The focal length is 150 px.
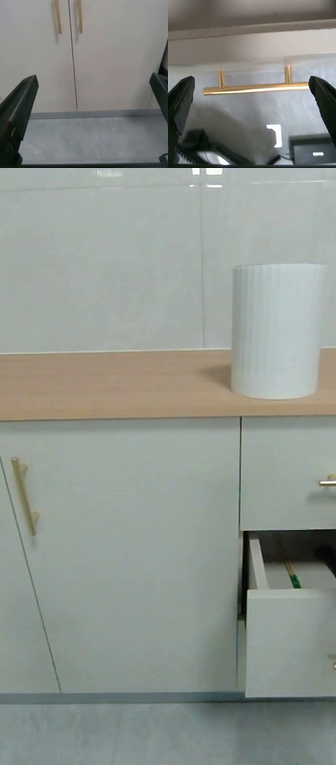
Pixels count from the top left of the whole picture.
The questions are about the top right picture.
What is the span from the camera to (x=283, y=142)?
76.1cm

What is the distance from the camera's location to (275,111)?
753mm

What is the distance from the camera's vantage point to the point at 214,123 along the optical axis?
0.755 metres

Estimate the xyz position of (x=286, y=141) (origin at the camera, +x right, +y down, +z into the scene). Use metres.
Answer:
(0.169, 0.283, 0.759)

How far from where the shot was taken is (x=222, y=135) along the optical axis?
752 mm

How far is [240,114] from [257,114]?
0.082 metres

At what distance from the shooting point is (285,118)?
0.757m

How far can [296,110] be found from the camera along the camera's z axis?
764mm

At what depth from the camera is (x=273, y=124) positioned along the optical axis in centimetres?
75.3

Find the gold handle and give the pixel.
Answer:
(255,88)

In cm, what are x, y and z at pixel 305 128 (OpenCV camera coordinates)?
(26.1, 21.5, 75.9)

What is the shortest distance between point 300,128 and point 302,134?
32 millimetres

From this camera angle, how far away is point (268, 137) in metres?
0.763

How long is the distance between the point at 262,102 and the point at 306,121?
238mm
